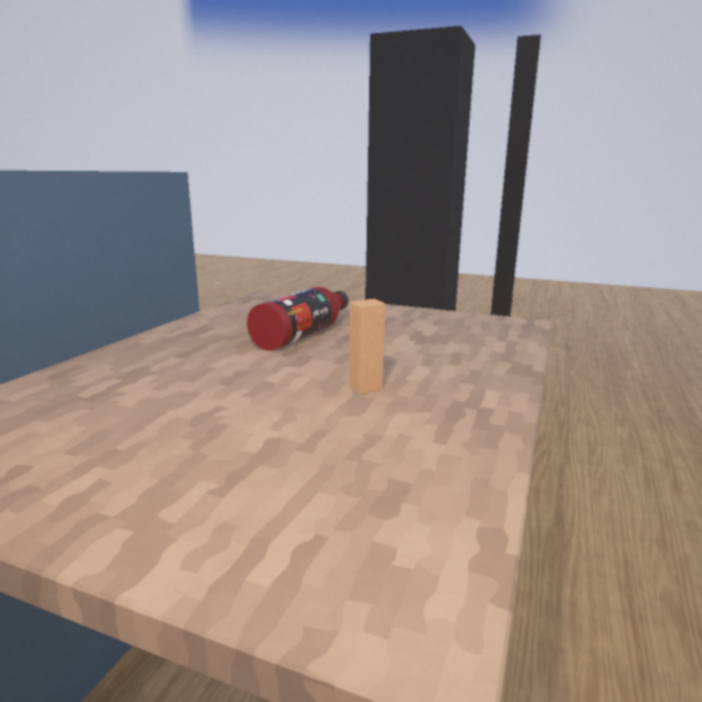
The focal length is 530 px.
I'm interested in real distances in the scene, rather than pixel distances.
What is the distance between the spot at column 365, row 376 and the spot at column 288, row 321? roughly 16.4 centimeters
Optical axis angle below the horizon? roughly 19°
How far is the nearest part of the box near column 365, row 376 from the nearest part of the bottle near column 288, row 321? roughly 13.4 centimeters
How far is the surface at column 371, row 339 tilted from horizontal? roughly 90°
